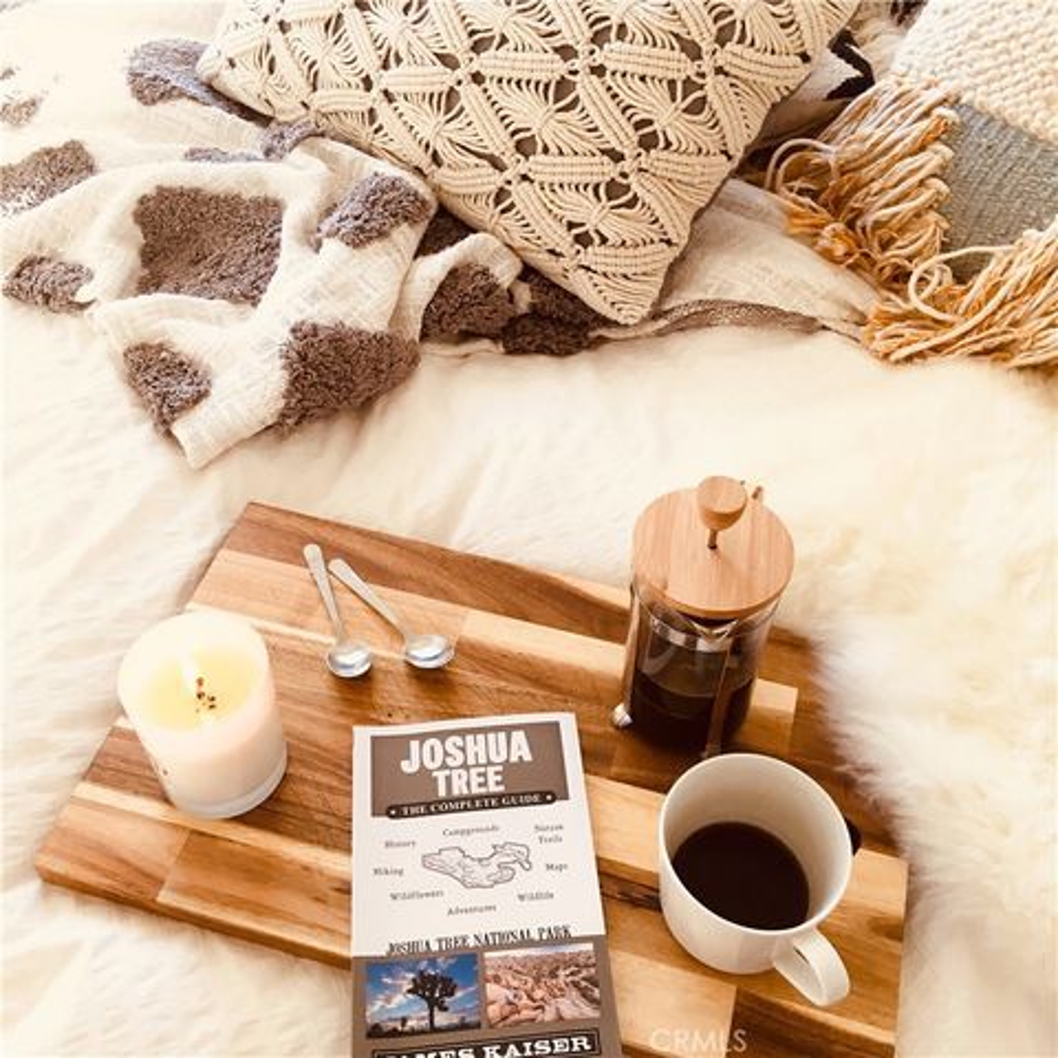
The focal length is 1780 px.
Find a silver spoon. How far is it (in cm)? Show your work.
Position in the image: (342, 646)
Opposite edges: (309, 545), (353, 675)
Apparent span = sqrt((353 - 309)^2 + (675 - 545)^2) = 137 px
True span: about 8.1 cm
Distance = focal length * true span / apparent span = 1780 * 8.1 / 137 = 105.2 cm
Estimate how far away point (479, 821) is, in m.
0.990
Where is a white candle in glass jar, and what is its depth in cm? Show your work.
Position in the image: (206, 713)
Opposite edges: (175, 618), (239, 814)
Apparent span = sqrt((239 - 175)^2 + (814 - 618)^2) = 206 px
True span: about 11.3 cm
Distance = focal length * true span / apparent span = 1780 * 11.3 / 206 = 97.6 cm
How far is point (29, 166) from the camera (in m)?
1.366
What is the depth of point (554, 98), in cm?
123.0
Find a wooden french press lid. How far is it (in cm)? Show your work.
Position in the image: (713, 549)
Opposite edges: (635, 536), (792, 565)
Apparent span = sqrt((792 - 635)^2 + (565 - 536)^2) = 160 px
True span: about 8.3 cm
Distance = focal length * true span / apparent span = 1780 * 8.3 / 160 = 92.3 cm
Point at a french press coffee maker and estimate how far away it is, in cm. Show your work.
Position in the image: (702, 611)
Opposite edges: (673, 746), (728, 479)
Apparent span = sqrt((728 - 673)^2 + (746 - 479)^2) = 273 px
True span: about 14.4 cm
Distance = focal length * true span / apparent span = 1780 * 14.4 / 273 = 93.9 cm
